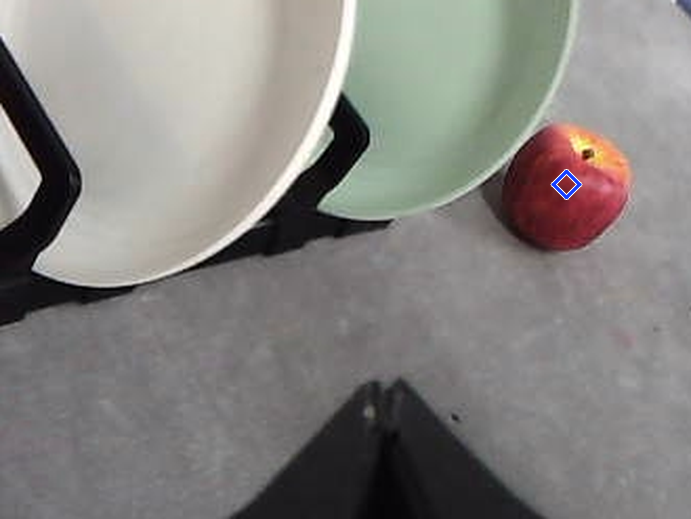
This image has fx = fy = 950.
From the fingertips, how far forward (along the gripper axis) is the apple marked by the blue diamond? 0.422 m along the approach axis.
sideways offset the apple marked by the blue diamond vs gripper 0.105 m right to line up with the apple marked by the blue diamond.
